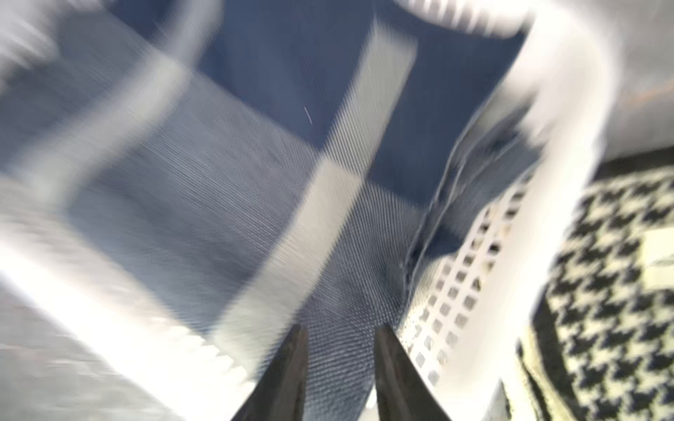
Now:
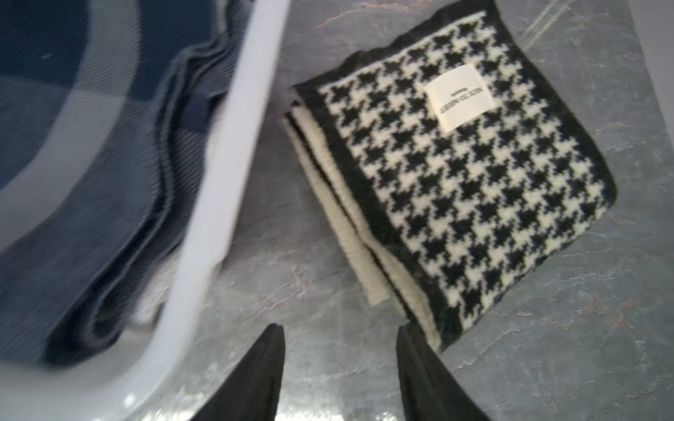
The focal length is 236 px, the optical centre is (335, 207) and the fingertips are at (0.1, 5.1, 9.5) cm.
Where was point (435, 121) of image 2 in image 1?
[639, 272]
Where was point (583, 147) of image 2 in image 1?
out of view
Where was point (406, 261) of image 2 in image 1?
[573, 409]
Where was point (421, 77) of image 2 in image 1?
[639, 219]
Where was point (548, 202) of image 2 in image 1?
out of view
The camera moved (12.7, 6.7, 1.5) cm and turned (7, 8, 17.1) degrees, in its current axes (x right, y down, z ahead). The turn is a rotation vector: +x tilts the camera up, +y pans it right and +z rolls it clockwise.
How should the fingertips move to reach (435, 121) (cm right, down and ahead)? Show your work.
Match in image 1: (639, 272)
Lens distortion: small
Corrected for the turn = (639, 272) rotated by (-7, -8, -17.1) degrees = (577, 214)
Shift in x = 577 − 435 = 142 px
Pixels from centre = 577 − 335 = 242 px
Depth = (focal length × move right − pixels from centre × move ahead) / shift = (236 × 12.7 − 242 × 1.5) / 142 = (2997.2 − 363) / 142 = 2634.2 / 142 = 18.6 cm
Right of the camera ≈ 7.9 cm
Down from the camera ≈ -6.3 cm
From the fingertips = (right, down, depth) − fingertips = (7.9, -6.3, 18.6) − (0.1, 5.1, 9.5) = (7.8, -11.4, 9.1) cm
Would closing now pinch that exact spot? no
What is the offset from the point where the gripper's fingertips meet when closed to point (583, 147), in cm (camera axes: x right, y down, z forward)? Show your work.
Match in image 1: out of view, so can't triangulate
Depth ≈ 18.5 cm
Right of the camera ≈ 19.5 cm
Down from the camera ≈ -4.4 cm
From the fingertips = (right, down, depth) − fingertips = (19.5, -4.4, 18.5) − (0.1, 5.1, 9.5) = (19.4, -9.5, 9.0) cm
Would closing now pinch that exact spot? no
